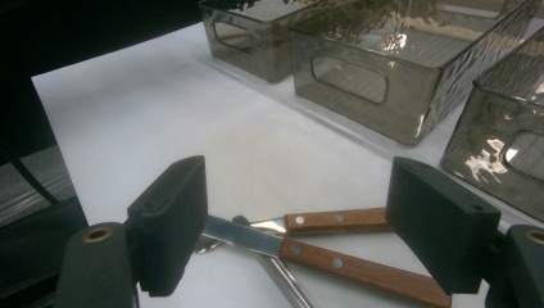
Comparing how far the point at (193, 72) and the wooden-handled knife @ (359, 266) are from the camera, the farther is the point at (193, 72).
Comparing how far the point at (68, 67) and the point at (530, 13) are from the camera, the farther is the point at (68, 67).
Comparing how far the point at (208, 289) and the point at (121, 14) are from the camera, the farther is the point at (121, 14).
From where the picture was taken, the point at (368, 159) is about 24.3 cm away.
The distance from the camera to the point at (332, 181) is 22.9 cm.
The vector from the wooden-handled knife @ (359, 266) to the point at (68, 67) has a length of 52.4 cm.
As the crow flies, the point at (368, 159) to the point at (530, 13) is 25.1 cm.
